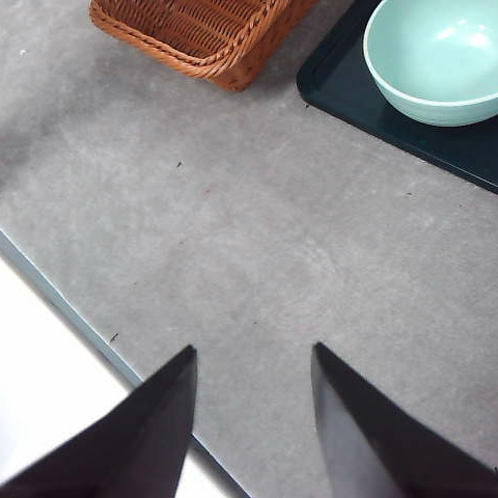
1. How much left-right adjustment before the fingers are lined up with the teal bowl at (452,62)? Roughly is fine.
0.15 metres to the right
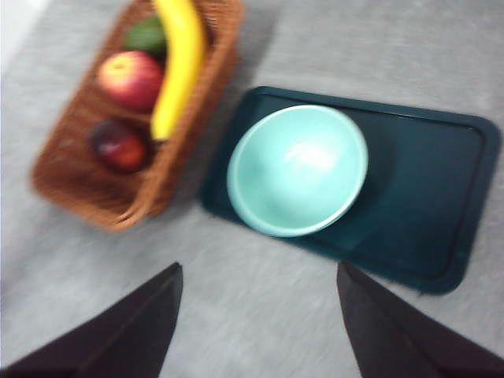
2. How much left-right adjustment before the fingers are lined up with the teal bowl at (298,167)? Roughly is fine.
0.04 metres to the right
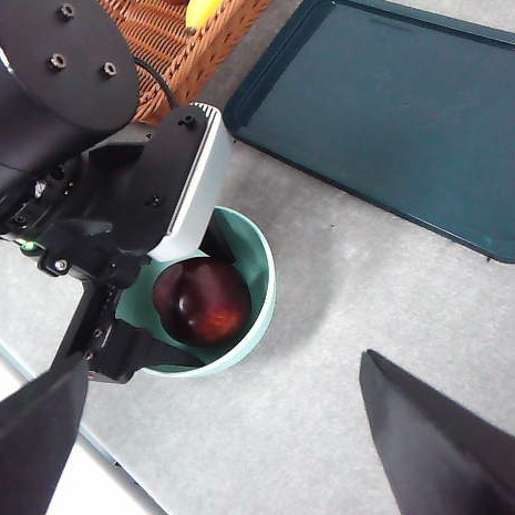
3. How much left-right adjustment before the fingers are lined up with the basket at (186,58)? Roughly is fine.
0.03 metres to the left
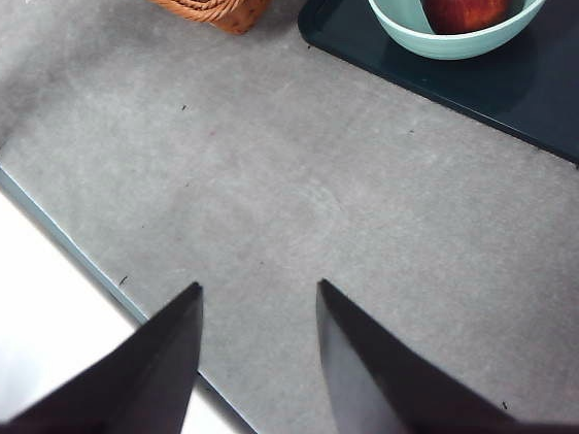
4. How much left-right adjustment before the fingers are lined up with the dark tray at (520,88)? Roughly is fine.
0.18 metres to the right
